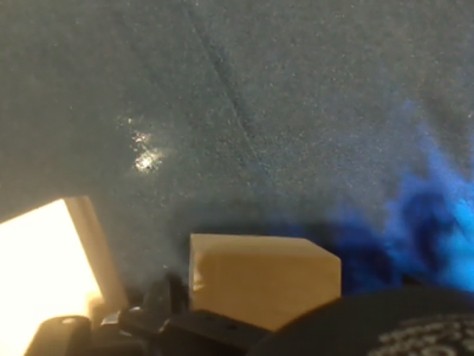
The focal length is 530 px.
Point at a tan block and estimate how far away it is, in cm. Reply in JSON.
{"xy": [264, 279], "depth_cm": 21.4}
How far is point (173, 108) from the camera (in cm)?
27.8
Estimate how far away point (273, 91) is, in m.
0.280
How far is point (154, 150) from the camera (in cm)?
27.6
